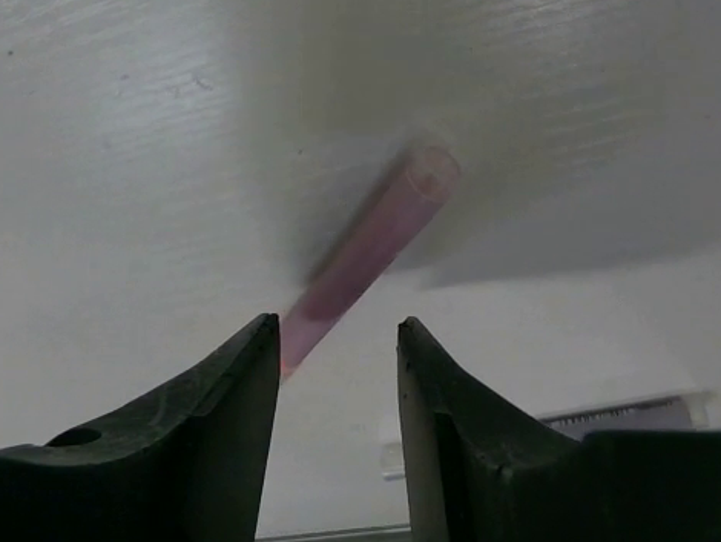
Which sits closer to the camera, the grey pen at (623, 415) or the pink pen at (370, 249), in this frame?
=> pink pen
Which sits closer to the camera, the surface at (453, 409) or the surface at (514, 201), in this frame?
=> surface at (453, 409)
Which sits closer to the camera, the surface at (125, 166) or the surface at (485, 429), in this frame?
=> surface at (485, 429)
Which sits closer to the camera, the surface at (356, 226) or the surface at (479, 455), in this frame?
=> surface at (479, 455)
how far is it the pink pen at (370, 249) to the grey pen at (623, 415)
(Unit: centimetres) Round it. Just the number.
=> 13
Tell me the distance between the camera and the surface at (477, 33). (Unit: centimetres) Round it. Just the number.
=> 11
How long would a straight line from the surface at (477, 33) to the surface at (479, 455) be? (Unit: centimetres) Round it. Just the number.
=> 7
